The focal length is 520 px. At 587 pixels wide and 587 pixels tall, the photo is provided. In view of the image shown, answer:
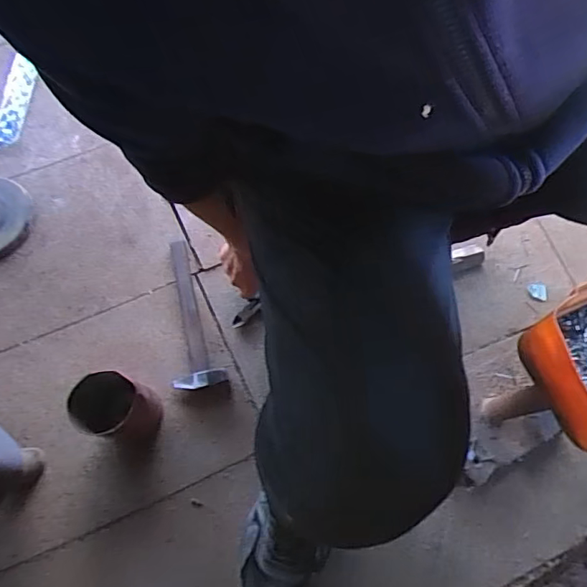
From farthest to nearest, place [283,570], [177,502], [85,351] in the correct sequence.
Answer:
[85,351]
[177,502]
[283,570]

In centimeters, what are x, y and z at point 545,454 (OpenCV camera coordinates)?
(36.5, 23.1, 74.6)

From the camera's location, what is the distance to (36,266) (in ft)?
2.909

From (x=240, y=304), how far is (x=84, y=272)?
26.1 cm

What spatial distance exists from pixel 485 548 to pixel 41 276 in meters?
0.789

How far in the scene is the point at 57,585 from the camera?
0.735 metres

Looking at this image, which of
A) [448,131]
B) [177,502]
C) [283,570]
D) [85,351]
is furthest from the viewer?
[85,351]

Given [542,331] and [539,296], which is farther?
[539,296]

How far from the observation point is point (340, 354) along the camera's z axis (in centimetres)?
33.3

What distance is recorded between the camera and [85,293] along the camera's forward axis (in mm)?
855

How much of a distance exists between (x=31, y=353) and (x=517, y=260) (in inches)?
31.07

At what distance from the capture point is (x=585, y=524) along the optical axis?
72.8 centimetres

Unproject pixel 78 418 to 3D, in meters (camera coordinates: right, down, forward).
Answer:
(-0.260, 0.151, 0.658)

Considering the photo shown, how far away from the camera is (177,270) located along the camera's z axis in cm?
85.5

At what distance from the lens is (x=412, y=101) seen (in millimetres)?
362

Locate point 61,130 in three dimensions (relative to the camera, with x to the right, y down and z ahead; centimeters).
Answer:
(-42.0, -29.7, 95.1)

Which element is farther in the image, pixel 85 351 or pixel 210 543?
pixel 85 351

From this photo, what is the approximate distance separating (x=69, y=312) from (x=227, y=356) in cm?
26.0

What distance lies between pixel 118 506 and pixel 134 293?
0.311 m

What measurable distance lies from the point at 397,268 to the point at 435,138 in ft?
0.325

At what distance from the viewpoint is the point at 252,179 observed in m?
0.436

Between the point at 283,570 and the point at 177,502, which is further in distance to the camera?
the point at 177,502

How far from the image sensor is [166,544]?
724mm
